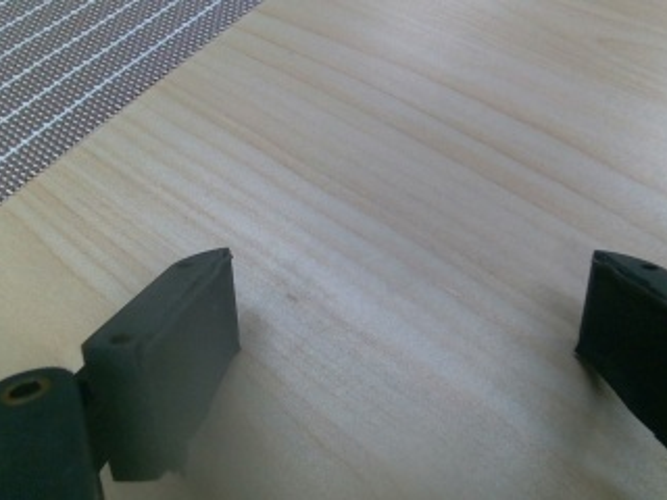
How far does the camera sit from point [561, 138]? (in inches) Roughly 5.0 inches from the viewpoint.
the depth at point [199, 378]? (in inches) Around 3.0 inches.
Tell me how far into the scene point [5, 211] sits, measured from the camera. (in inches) That's 5.0 inches.
